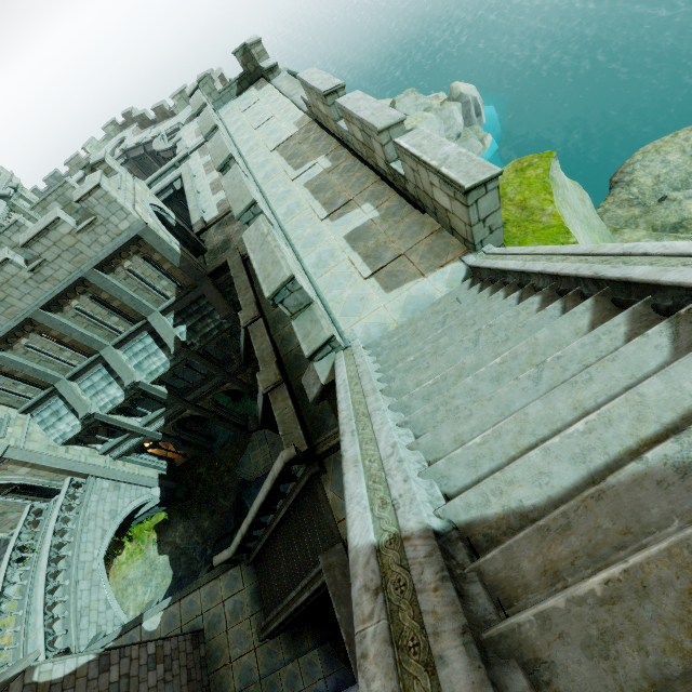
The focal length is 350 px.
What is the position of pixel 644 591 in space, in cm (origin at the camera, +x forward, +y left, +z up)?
(132, -114, -94)

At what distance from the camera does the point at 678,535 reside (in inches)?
53.9

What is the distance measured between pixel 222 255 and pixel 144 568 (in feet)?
71.3

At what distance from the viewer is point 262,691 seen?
11.8 metres

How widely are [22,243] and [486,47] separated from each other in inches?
3197

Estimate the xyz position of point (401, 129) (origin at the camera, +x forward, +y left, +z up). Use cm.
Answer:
(705, -113, 442)

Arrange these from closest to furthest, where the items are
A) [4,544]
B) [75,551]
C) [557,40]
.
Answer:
[75,551] → [4,544] → [557,40]

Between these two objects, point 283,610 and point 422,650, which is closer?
point 422,650

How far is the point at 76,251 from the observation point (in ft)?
47.6

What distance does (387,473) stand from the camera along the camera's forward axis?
2.54 m

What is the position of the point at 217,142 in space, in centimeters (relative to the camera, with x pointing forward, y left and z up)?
(1046, 387, 616)

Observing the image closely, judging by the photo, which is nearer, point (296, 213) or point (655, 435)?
point (655, 435)

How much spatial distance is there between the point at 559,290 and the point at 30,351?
22194mm

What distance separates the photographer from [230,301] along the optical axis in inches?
722

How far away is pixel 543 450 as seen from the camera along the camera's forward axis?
6.82ft

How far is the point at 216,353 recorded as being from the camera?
23125 millimetres

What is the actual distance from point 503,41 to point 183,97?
54.9 meters

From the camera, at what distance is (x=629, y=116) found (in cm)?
4075

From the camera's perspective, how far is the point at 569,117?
44031 mm

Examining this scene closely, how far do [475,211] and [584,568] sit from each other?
5003 mm

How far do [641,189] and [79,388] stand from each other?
2611 cm

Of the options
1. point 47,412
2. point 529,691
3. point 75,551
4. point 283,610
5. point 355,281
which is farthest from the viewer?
point 47,412
